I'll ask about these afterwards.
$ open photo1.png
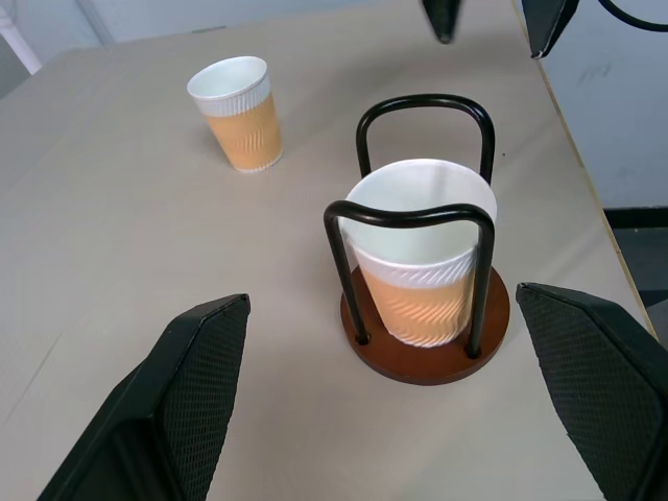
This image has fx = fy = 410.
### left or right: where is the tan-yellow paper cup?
Left.

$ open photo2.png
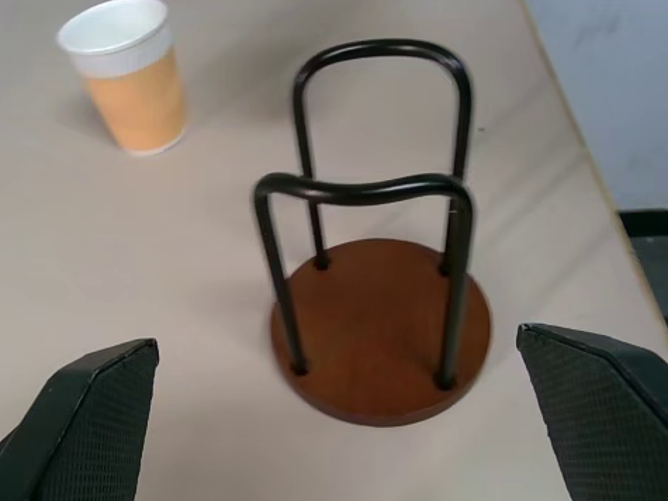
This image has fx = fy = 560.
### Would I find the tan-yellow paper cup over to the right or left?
Left.

